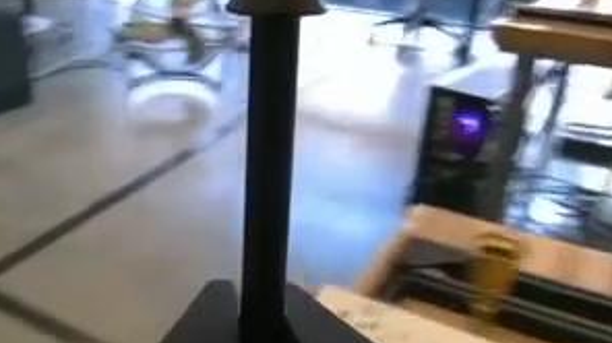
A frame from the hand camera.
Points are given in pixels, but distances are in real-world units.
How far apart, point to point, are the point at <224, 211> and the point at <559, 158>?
Approximately 1.38m.
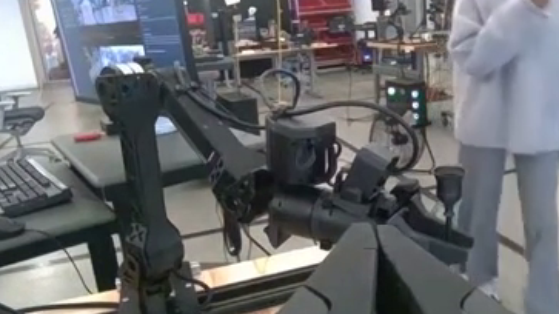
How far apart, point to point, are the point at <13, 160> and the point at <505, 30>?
Approximately 1.56m.
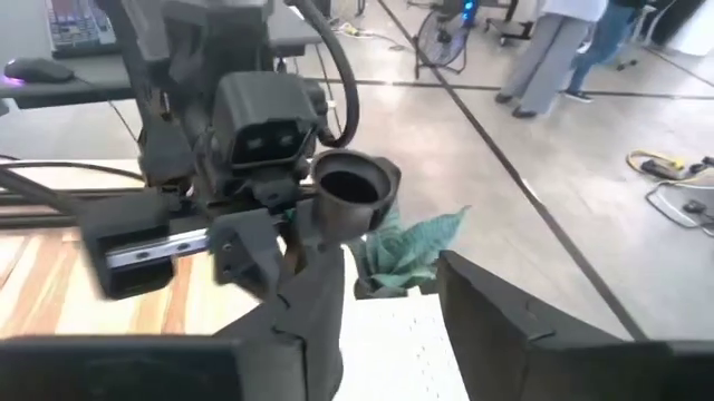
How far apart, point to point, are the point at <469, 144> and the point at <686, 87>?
Approximately 3.36m.
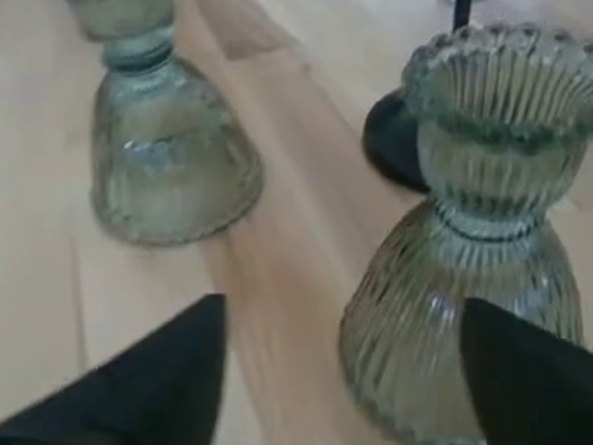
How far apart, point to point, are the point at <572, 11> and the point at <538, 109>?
Approximately 0.24m.
